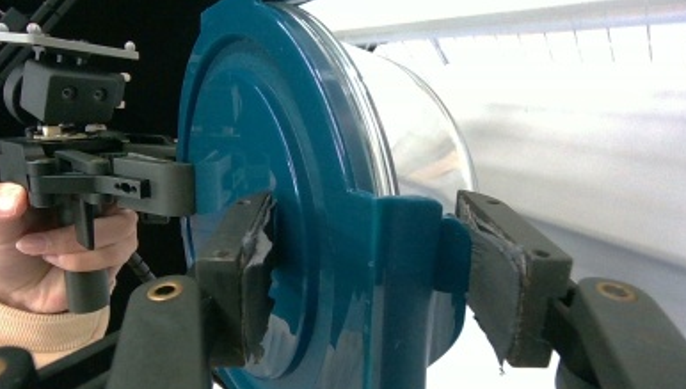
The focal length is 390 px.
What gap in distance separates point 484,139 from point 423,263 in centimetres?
32.5

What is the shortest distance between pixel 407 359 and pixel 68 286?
24.5 cm

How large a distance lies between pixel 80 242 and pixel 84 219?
0.020 m

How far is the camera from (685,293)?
237 millimetres

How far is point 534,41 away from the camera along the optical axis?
1.322 ft

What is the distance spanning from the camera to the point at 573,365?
0.063m

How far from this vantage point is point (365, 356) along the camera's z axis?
0.077m

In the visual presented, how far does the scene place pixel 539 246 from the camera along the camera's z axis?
0.071 m

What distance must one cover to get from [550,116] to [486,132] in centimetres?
5.6

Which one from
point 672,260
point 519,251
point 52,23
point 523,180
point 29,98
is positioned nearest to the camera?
point 519,251

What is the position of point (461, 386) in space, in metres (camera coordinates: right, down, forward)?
(0.086, 0.141, 0.283)

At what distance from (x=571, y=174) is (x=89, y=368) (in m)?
0.328

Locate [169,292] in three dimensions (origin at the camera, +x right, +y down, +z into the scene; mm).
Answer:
(-30, 17, 65)

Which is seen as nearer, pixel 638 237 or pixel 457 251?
pixel 457 251

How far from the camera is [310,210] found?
8.8 cm

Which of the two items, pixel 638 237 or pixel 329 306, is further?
pixel 638 237

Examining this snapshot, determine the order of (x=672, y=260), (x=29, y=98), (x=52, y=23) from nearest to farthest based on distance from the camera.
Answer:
1. (x=29, y=98)
2. (x=672, y=260)
3. (x=52, y=23)

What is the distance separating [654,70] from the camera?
307 millimetres

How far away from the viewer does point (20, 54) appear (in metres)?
0.817

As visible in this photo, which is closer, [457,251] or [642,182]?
[457,251]

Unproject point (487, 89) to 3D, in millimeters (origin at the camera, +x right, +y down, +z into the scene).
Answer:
(150, -109, 405)

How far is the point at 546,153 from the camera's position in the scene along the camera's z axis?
1.067 ft

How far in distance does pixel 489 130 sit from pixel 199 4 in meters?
0.961
